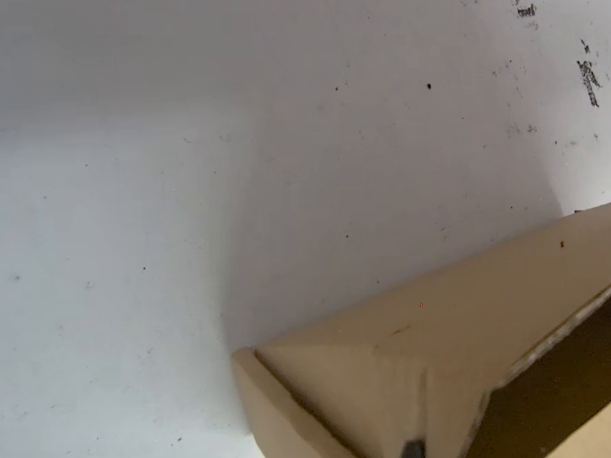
camera depth of the surface at (311, 115): 12.4 in
lens-to-surface at (155, 344) distance: 10.7 in
viewer distance to the surface at (153, 398): 10.5 in
